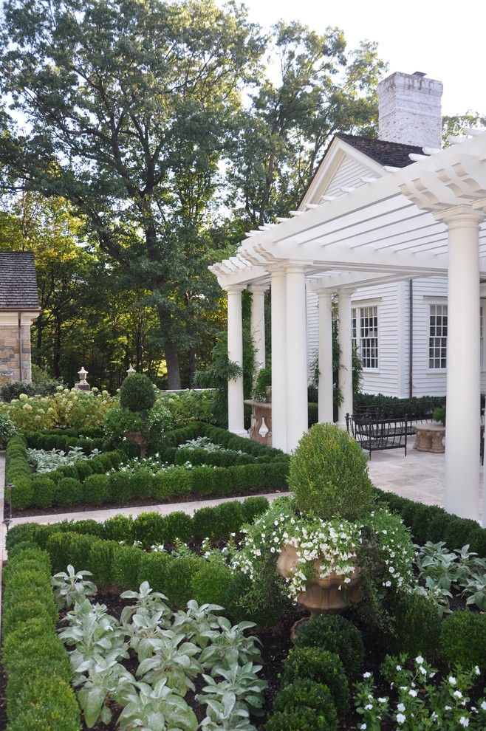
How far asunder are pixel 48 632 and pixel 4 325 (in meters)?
14.8

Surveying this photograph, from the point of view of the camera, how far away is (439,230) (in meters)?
7.70

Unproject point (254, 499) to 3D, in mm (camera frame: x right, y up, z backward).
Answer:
(123, -1442, -6086)

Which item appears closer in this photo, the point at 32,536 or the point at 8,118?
the point at 32,536

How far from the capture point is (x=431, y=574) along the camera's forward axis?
14.9ft

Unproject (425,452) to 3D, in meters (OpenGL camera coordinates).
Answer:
(3.43, -1.65, -10.67)

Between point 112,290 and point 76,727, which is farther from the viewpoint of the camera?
point 112,290

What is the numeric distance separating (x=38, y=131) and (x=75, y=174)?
1865 mm

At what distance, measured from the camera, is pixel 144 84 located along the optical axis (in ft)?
62.3

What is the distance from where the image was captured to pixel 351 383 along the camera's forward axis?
13.2 metres

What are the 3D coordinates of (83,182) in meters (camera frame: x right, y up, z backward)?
(-5.61, 6.45, -19.95)

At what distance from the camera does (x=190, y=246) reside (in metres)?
22.5

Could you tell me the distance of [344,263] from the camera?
9008mm

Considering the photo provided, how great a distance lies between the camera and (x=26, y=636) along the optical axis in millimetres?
3324

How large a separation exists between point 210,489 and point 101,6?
18308 mm

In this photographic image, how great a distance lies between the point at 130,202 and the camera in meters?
21.5

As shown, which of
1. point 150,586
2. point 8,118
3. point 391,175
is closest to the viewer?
point 150,586

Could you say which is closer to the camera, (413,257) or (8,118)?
(413,257)

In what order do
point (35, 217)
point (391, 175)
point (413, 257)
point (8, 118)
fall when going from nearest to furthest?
1. point (391, 175)
2. point (413, 257)
3. point (8, 118)
4. point (35, 217)

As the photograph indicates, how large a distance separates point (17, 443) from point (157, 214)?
13548mm

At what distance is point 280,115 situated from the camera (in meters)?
24.3

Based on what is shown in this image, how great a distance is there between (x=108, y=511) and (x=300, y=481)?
4.11 metres

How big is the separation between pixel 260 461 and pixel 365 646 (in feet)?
15.8
